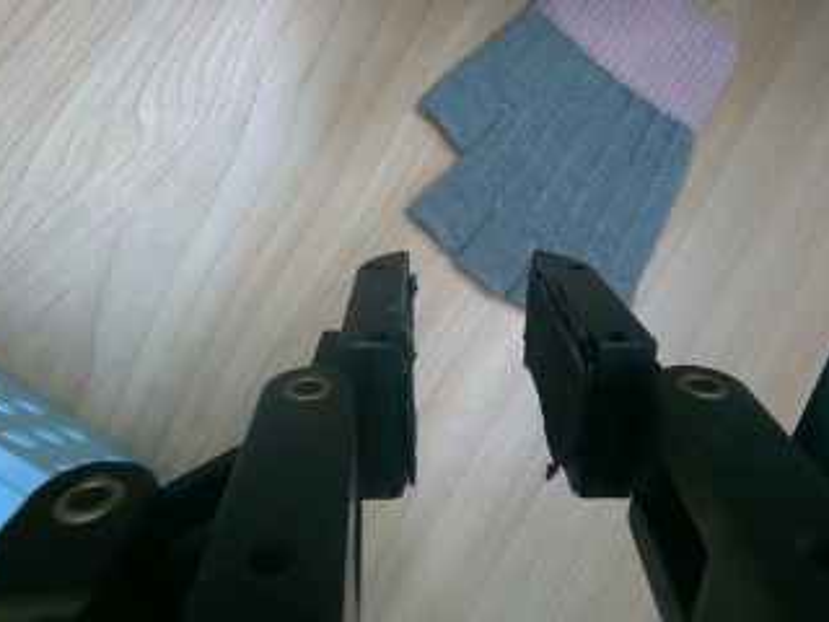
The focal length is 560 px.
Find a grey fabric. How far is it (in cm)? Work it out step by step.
Location: (563, 180)
Edges: (434, 89), (650, 255)
Apparent size = sqrt((650 - 434)^2 + (255 - 89)^2) = 272 px
Real size: about 10.9 cm
Depth = focal length * real size / apparent size = 560 * 10.9 / 272 = 22.4 cm
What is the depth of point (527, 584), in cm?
20.3
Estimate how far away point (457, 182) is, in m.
0.21
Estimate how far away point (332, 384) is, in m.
0.08
